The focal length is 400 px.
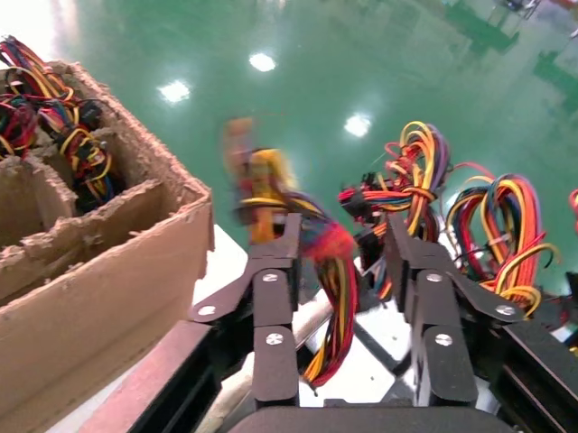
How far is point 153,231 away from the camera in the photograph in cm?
36.6

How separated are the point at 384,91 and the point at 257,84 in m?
0.852

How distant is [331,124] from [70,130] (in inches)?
74.52

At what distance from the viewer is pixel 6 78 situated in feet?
1.421

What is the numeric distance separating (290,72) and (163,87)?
77.4 cm

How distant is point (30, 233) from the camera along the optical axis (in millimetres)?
472

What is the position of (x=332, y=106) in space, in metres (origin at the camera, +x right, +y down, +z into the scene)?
(0.262, -0.643, 2.305)

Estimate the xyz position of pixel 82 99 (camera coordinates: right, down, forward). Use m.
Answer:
(-0.233, -0.133, 0.466)

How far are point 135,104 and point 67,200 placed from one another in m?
1.703

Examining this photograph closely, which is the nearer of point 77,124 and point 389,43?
point 77,124

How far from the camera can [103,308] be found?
37.3 cm

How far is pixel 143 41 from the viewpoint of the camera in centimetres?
226.6

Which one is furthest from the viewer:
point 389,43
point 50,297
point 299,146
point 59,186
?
point 389,43

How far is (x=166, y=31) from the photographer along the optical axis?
239.1cm

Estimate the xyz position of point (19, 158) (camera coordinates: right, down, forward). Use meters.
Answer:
(-0.263, -0.057, 0.406)

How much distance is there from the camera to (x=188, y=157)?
1790 millimetres

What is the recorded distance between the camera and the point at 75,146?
41.5 cm

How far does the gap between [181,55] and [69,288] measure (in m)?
2.218

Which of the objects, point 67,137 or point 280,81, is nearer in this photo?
point 67,137

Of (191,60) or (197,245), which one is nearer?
(197,245)

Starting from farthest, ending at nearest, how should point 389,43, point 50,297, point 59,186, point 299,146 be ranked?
point 389,43, point 299,146, point 59,186, point 50,297

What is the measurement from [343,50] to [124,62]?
1.448 meters

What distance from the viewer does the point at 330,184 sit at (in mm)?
1895
